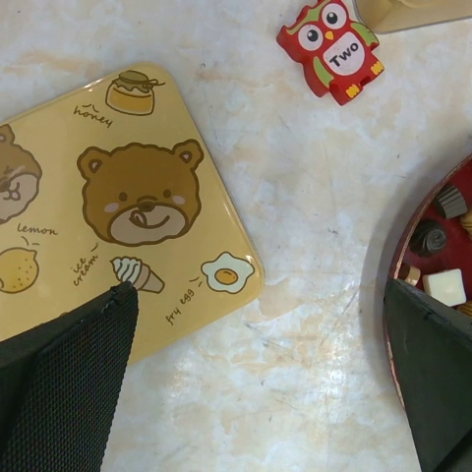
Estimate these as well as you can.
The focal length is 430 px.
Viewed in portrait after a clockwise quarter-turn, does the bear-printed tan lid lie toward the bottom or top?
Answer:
top
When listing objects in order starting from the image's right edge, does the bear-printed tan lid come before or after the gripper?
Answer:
after
